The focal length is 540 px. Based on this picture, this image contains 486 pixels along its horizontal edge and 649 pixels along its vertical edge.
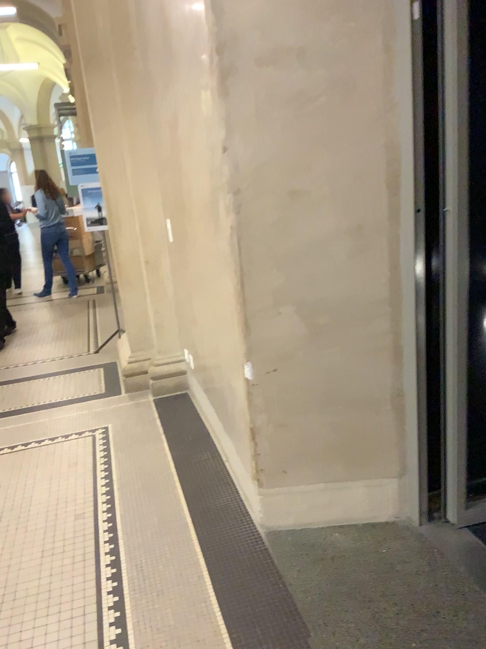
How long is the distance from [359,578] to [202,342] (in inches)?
55.0

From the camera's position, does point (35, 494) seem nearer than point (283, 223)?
No

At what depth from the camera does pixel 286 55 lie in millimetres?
1816

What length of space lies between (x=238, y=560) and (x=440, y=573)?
758 mm

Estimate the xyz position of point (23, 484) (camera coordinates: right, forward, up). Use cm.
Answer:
(-118, 287, -86)

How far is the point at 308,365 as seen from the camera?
83.4 inches

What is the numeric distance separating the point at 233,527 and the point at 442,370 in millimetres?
1101

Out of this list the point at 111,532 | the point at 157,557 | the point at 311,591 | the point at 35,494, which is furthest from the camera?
the point at 35,494

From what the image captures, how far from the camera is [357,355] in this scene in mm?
2107

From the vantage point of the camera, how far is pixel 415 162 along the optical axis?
1.88 m

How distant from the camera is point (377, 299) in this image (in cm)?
205

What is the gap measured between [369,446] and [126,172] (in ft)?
8.04

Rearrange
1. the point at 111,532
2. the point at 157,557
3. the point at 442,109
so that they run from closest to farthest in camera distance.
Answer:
the point at 442,109
the point at 157,557
the point at 111,532

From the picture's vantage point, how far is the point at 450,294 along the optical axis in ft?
6.40

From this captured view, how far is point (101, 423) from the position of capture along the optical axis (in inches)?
139

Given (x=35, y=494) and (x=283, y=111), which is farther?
(x=35, y=494)

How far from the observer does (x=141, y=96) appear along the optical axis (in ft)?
11.3

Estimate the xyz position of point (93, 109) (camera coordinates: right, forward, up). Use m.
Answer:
(-1.00, 3.59, 1.42)

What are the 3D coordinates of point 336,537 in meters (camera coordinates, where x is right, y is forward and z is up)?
(0.38, 2.21, -0.88)

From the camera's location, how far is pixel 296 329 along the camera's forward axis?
6.82 ft

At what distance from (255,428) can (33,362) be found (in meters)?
3.41

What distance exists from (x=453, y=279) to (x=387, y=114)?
0.62 metres

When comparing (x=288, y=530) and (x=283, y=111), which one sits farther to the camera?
(x=288, y=530)
